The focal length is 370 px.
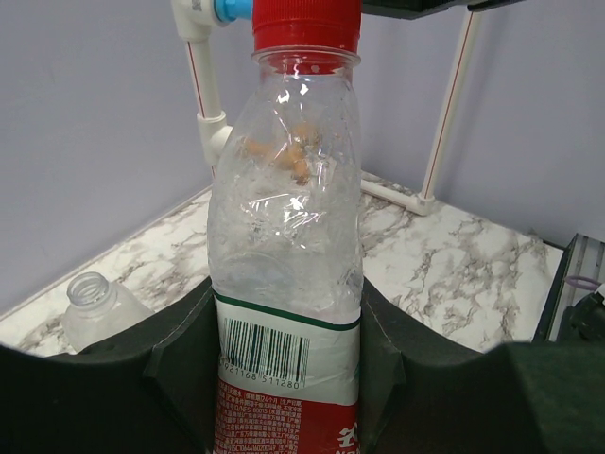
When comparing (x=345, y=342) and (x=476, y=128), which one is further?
(x=476, y=128)

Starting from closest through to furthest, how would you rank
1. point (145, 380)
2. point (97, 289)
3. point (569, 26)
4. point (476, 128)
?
point (145, 380) < point (97, 289) < point (569, 26) < point (476, 128)

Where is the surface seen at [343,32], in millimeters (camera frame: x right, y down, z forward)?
(10, -54, 100)

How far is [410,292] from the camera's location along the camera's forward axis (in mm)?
651

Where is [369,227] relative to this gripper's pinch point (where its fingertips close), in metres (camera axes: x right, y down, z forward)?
(0.139, -0.028, 0.627)

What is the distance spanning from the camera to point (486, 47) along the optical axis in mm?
663

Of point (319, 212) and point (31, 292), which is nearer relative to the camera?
point (319, 212)

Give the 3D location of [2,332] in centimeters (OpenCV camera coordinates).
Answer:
(-48.7, 16.2, 58.9)

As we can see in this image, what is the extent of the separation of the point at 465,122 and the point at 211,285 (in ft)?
2.540

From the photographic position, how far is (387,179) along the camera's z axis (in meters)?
0.961

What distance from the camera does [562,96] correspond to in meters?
0.637

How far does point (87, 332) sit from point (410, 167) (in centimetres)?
75.6

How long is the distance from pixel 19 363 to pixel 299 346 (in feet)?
0.224

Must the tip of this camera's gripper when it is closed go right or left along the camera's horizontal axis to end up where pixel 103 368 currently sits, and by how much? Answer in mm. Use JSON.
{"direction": "left", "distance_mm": 22}

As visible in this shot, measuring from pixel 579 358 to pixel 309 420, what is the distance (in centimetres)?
8.7

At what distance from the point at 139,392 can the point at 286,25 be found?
0.092m

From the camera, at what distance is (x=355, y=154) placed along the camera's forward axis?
0.112 metres

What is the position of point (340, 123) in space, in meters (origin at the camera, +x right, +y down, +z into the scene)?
(0.010, -0.031, 0.107)

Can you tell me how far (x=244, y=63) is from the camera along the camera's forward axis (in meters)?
0.830

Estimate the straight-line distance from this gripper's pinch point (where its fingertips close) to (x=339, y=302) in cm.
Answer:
4.9

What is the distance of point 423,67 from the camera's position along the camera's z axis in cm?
74.8

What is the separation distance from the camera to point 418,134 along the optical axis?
84.0cm

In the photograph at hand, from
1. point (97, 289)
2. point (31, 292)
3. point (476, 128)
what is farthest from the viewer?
point (476, 128)

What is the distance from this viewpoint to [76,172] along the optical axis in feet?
2.048

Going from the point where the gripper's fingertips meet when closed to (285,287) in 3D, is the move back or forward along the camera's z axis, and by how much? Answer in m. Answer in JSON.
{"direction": "back", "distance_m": 0.050}

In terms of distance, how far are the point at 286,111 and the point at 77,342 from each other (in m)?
0.393

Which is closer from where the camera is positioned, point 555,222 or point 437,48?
point 437,48
